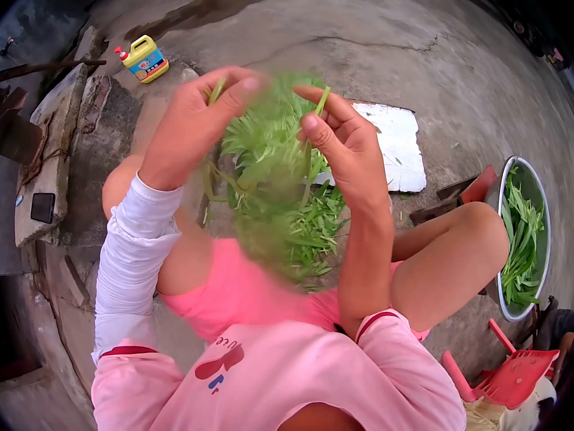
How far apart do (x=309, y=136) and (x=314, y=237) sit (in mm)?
466

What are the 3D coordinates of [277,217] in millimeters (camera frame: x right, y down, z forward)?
(-27, 6, 653)

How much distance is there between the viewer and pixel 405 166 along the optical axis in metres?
0.655

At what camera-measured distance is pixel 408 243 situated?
1.131 feet

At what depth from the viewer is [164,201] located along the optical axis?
0.563ft

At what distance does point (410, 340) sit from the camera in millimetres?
221

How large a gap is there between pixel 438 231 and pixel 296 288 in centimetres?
46.3

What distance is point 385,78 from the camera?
2.307 feet

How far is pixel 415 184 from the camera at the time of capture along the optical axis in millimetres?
647

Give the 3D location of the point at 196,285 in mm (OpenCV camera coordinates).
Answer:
(-133, 104, 292)

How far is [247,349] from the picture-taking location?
0.230m

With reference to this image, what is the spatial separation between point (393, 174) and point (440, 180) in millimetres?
232

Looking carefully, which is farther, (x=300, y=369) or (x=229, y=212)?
(x=229, y=212)

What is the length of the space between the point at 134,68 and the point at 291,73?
59.6cm

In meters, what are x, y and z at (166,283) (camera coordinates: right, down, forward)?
(-0.176, 0.101, 0.277)

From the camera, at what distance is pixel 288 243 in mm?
640

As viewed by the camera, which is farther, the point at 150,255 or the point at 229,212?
the point at 229,212

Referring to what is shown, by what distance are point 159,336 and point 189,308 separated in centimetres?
49.0

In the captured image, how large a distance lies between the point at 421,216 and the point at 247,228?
0.543 metres

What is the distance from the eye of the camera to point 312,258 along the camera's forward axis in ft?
2.078
